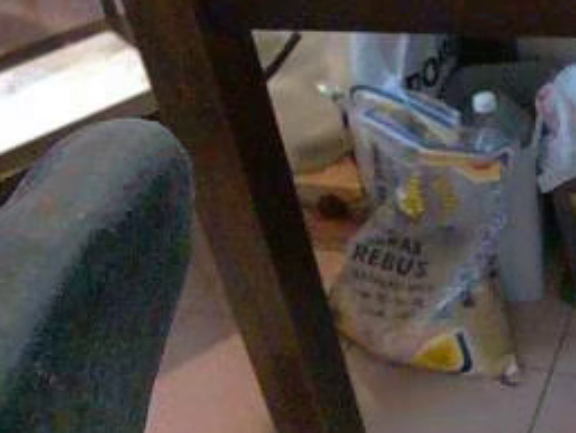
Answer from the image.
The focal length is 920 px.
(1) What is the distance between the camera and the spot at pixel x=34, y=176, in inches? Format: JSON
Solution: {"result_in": 3.5}
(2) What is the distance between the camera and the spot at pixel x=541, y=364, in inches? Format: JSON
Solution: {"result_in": 44.0}
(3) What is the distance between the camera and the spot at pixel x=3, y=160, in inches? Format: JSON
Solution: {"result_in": 38.7}
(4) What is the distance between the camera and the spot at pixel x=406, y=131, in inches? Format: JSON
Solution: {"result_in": 39.2}
